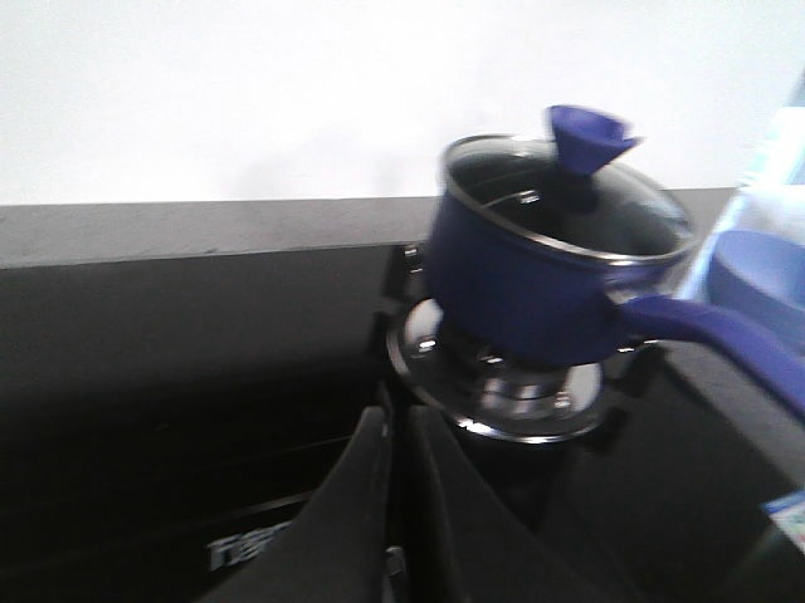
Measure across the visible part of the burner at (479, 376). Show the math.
True size ~ 15.8 cm
Endpoints: (388, 340), (597, 423)
Size in pixels = sqrt((597 - 388)**2 + (423 - 340)**2) = 225 px
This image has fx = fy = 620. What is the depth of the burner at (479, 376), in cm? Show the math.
Distance = focal length * true size / size in pixels = 620 * 15.8 / 225 = 43.5 cm
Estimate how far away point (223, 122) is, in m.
0.556
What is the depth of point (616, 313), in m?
0.340
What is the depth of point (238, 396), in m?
0.403
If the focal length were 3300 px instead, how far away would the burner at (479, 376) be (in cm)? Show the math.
Distance = focal length * true size / size in pixels = 3300 * 15.8 / 225 = 231.7 cm
